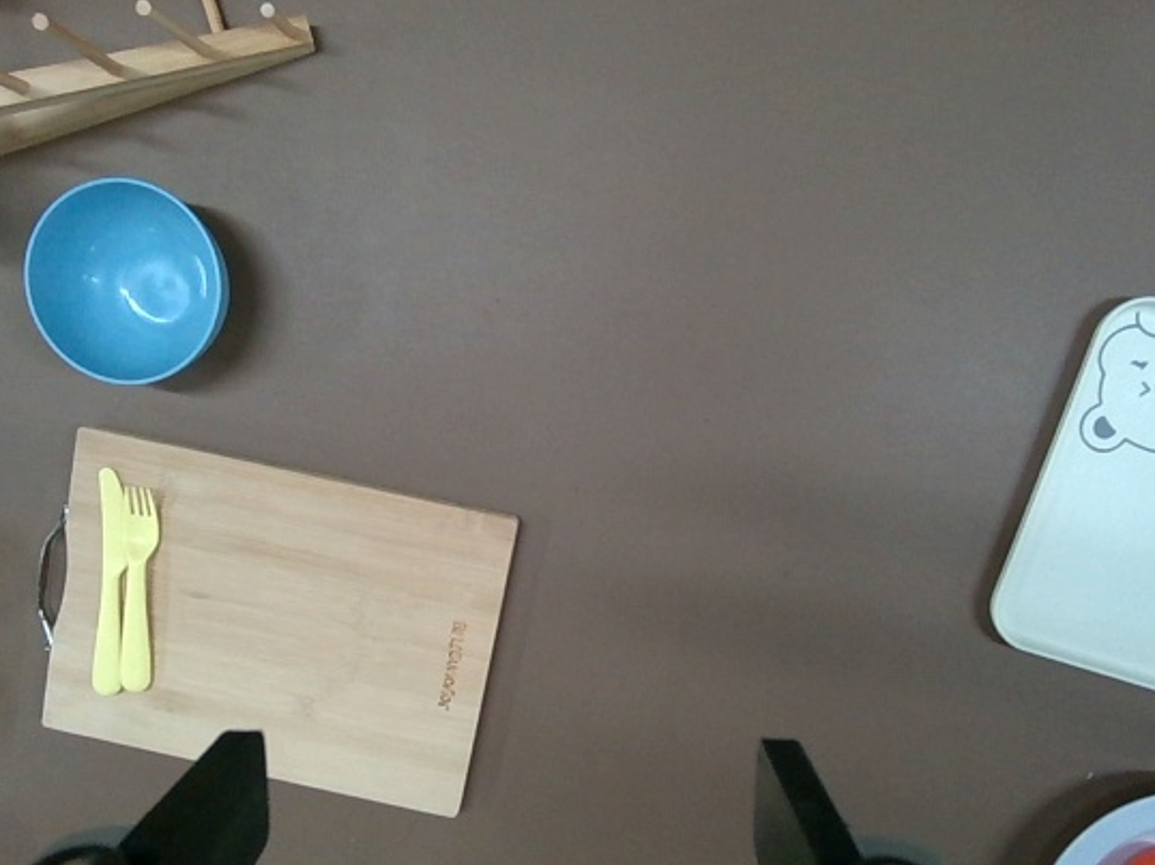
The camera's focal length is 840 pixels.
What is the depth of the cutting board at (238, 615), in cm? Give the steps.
Physical span: about 32.3 cm
Endpoints: (68, 579), (488, 668)
Span in pixels = sqrt((488 - 68)^2 + (668 - 579)^2) = 429 px
Depth = focal length * physical span / span in pixels = 840 * 32.3 / 429 = 63.2 cm
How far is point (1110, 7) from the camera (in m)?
0.561
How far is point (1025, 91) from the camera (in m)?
0.569
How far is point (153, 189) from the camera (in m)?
0.548
